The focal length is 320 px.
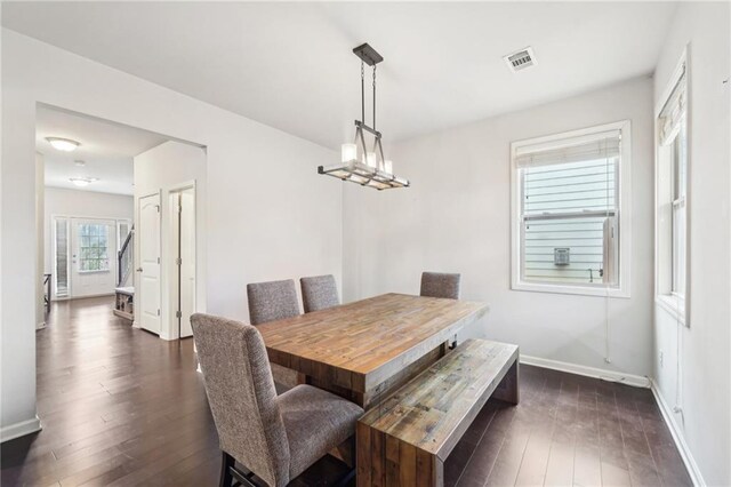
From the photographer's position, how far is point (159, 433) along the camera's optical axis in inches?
87.4

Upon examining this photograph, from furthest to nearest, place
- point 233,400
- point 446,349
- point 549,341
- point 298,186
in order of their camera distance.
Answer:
1. point 298,186
2. point 549,341
3. point 446,349
4. point 233,400

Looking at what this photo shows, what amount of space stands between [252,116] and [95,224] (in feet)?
24.3

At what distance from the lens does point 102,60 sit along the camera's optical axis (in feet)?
8.40

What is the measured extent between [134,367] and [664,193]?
534 centimetres

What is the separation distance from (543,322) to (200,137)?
13.6 ft

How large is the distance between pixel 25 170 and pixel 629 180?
16.3 ft

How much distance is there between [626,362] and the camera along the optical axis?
302cm

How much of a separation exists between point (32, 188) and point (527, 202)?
4.49 metres

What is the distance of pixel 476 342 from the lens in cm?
284

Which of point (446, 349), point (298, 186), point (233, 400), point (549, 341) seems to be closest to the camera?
point (233, 400)

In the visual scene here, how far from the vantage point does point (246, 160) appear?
377cm

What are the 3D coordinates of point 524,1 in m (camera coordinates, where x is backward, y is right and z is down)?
(-2.00, 1.00, -1.52)

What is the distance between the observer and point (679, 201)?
2381 mm

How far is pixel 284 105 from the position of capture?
346cm

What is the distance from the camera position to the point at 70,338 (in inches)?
175

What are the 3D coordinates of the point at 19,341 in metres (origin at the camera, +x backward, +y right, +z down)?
(-2.24, -2.43, 0.69)

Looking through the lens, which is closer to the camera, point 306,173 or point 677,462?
point 677,462

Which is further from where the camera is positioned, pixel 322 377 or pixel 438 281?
pixel 438 281

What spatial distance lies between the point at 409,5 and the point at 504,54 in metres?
0.98

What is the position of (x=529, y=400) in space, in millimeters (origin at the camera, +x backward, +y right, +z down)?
(-2703, 1393, 1335)

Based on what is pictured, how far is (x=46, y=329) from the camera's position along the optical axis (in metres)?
4.93

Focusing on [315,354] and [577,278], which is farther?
[577,278]
